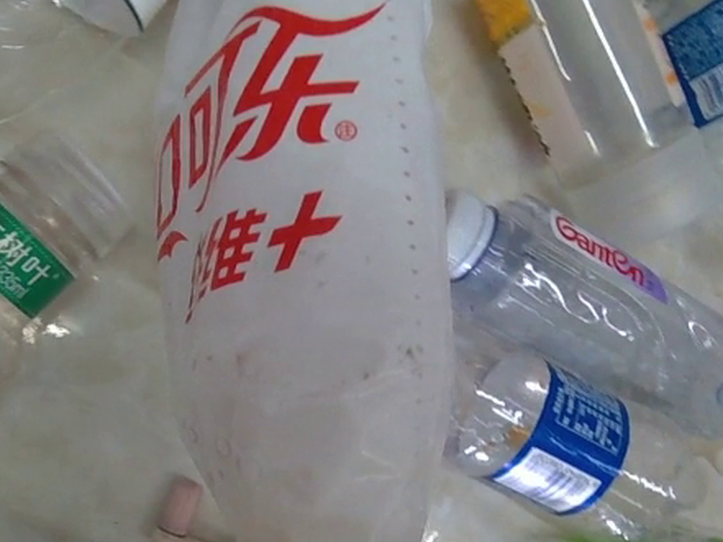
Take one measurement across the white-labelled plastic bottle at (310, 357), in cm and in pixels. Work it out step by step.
Actual size ≈ 4.0 cm
Edge pixels: (171, 366), (451, 349)
Size in pixels = √((451 − 171)² + (366 − 349)²) = 281 px
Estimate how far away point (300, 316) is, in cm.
7.9
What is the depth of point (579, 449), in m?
0.24
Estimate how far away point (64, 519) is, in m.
0.24
